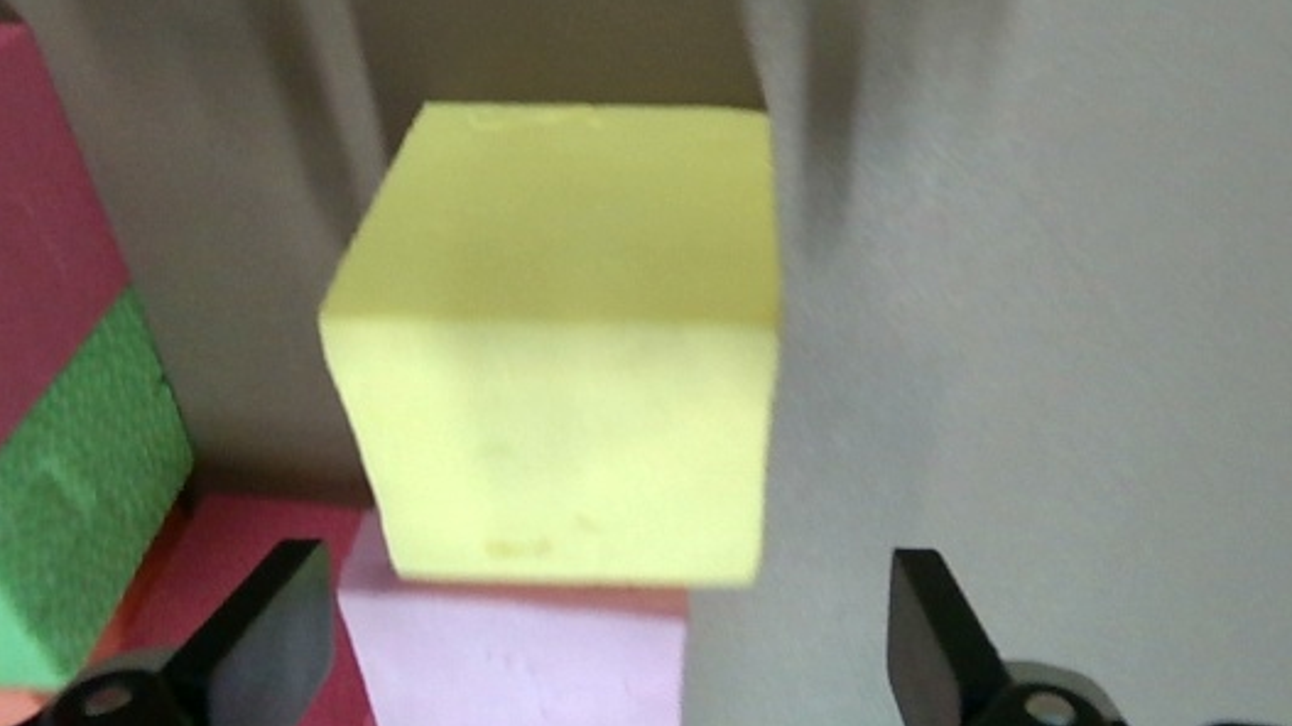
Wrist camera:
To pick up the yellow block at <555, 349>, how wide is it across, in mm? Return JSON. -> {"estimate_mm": 60}
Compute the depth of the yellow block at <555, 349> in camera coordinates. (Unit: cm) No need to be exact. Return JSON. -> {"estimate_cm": 13}
